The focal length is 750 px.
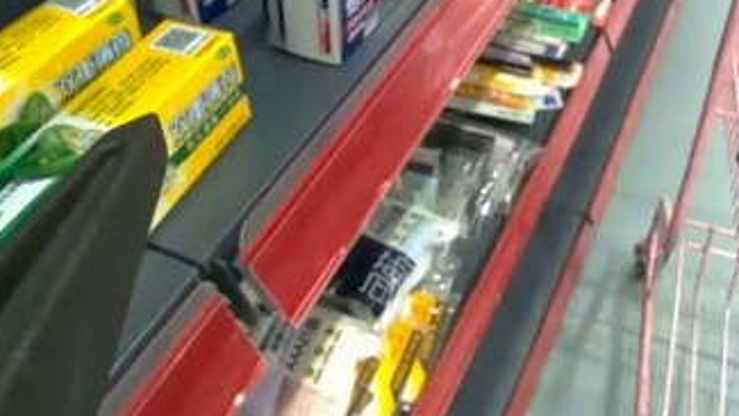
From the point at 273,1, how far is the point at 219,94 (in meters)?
0.070

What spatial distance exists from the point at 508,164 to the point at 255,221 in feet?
2.001

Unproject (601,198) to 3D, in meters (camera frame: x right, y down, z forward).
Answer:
(0.426, -0.016, 1.351)

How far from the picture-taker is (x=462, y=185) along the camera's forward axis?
2.683 feet

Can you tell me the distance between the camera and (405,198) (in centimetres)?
76.5

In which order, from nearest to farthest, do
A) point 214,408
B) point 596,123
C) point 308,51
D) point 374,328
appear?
point 214,408 → point 308,51 → point 374,328 → point 596,123

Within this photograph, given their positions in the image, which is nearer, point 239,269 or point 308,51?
point 239,269

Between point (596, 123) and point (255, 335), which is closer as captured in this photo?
point (255, 335)

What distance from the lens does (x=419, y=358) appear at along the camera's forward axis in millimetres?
687

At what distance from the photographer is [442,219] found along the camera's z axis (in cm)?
72.8

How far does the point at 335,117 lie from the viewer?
33.2 centimetres

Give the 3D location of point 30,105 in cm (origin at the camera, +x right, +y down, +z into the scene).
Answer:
(-13.1, -4.0, 29.9)

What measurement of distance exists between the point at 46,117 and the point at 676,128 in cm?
153.9

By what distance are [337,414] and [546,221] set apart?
2.469ft

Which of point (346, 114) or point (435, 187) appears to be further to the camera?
point (435, 187)

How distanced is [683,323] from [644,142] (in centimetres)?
44.7

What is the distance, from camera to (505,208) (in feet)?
2.770

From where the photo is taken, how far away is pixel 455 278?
78.5 centimetres

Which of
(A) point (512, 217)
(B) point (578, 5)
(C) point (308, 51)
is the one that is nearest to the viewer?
(C) point (308, 51)

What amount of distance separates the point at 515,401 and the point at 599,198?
16.86 inches

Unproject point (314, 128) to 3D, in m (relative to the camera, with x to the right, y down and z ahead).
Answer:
(-0.022, -0.035, 0.329)

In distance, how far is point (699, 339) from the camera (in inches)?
50.52

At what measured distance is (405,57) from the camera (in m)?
0.369
